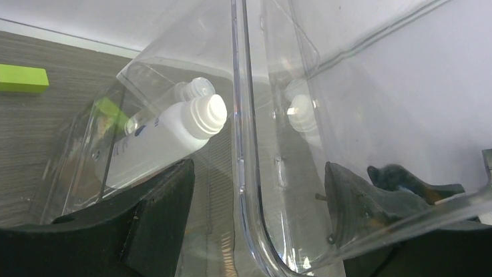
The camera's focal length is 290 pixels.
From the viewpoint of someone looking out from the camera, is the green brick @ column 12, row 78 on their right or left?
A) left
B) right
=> A
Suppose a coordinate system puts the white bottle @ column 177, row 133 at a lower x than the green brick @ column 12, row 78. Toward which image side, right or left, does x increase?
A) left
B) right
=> A
